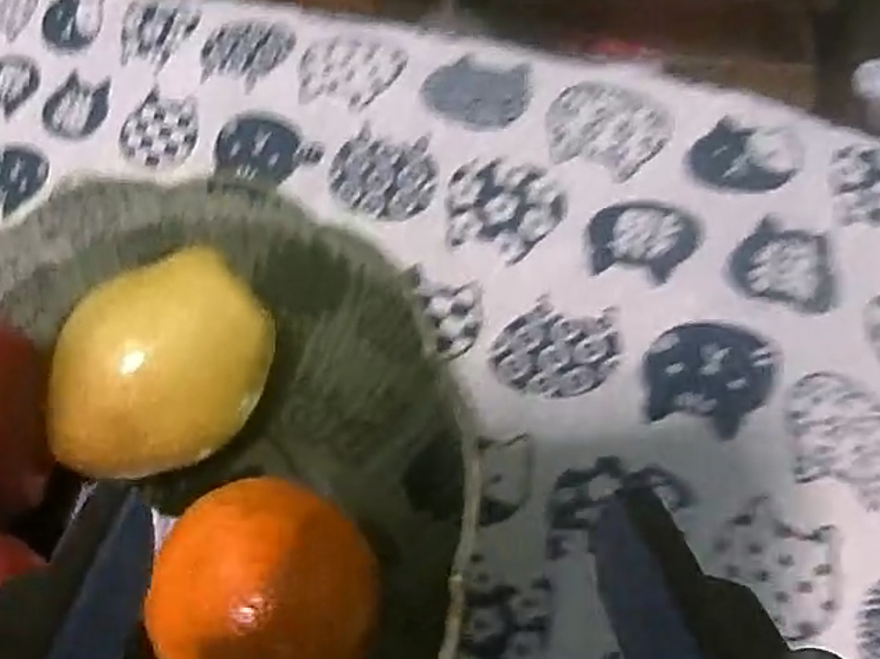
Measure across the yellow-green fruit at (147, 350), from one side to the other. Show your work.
Real size ≈ 6.2 cm
Opposite edges: (118, 277), (194, 463)
Apparent size = √((194 − 118)² + (463 − 277)²) = 201 px
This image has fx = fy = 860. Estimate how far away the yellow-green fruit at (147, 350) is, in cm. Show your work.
Depth = focal length × real size ÷ apparent size = 860 × 6.2 ÷ 201 = 26.5 cm
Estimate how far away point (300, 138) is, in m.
0.330
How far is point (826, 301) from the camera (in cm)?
23.5
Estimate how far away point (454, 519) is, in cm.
23.8
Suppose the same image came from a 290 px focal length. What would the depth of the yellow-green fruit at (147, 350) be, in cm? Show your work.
Depth = focal length × real size ÷ apparent size = 290 × 6.2 ÷ 201 = 8.9 cm
